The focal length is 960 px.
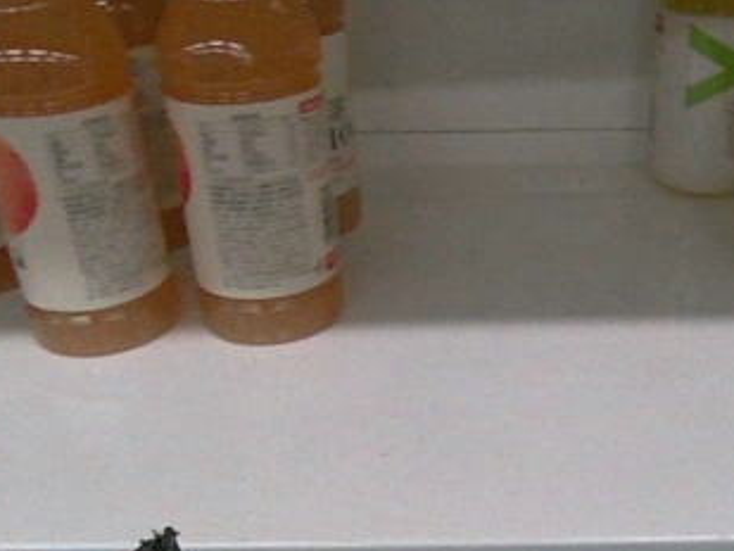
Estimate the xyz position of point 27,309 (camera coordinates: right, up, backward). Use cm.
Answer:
(-14.3, -1.6, -42.7)

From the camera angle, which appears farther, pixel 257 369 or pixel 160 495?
pixel 257 369

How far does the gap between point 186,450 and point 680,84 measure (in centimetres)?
32.3

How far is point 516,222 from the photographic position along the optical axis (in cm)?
52.2

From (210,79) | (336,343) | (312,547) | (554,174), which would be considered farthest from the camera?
(554,174)

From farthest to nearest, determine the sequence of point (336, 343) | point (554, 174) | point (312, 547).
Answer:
point (554, 174)
point (336, 343)
point (312, 547)

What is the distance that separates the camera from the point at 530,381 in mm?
379

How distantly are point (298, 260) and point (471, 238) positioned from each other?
0.439 ft

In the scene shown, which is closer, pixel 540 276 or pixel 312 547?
pixel 312 547

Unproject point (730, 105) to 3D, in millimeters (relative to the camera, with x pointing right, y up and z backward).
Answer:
(193, 90, -497)

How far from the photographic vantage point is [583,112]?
0.57 meters

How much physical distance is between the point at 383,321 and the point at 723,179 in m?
0.22

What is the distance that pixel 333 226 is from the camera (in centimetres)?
41.9

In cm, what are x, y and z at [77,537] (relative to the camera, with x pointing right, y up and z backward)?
(-9.3, -8.6, -31.7)

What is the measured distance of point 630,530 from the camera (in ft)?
0.96

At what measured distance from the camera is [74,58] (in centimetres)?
37.7

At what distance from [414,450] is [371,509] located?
3.5 cm

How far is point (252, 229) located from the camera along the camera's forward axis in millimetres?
392

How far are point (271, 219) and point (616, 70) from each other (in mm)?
269

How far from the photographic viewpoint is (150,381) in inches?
15.75

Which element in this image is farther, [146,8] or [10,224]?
[146,8]

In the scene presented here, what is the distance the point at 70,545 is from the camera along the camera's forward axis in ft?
1.03

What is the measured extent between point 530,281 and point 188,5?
195 millimetres
